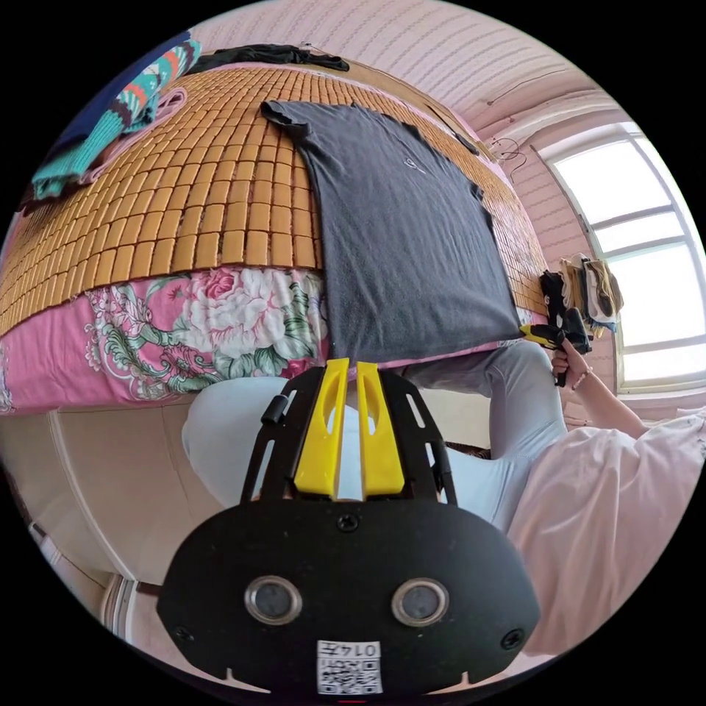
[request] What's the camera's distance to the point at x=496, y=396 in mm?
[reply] About 437mm
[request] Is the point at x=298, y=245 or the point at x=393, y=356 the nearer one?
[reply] The point at x=298, y=245
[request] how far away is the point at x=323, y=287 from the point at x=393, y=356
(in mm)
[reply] About 109mm
